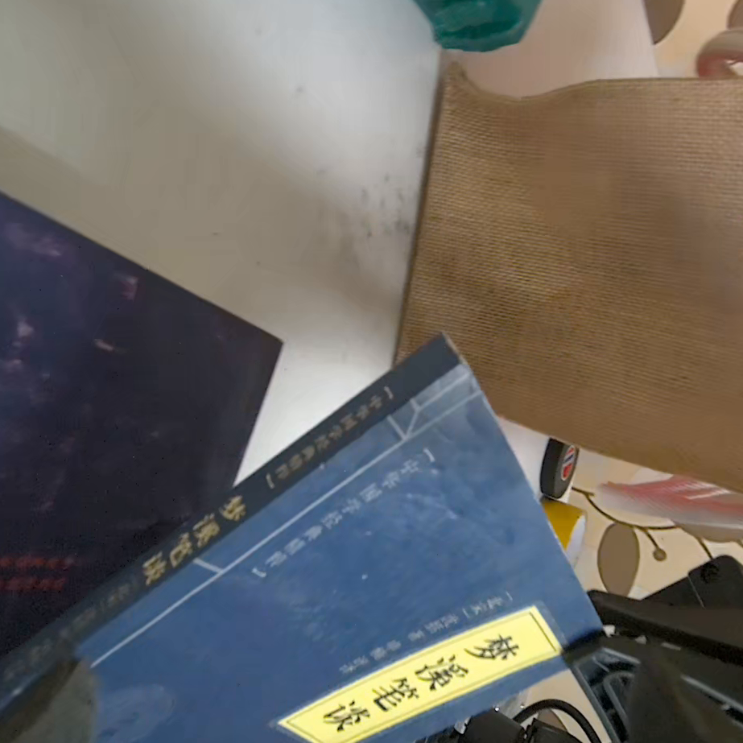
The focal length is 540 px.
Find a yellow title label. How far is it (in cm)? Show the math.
Pixel: (506, 643)
Edges: (297, 736), (548, 627)
Apparent span = √((548 − 297)² + (736 − 627)²) = 274 px
Actual span ≈ 8.8 cm
Distance from the camera = focal length × actual span ÷ apparent span = 540 × 8.8 ÷ 274 = 17.3 cm
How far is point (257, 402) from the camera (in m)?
0.211
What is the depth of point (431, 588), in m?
0.148
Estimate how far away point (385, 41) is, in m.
0.270
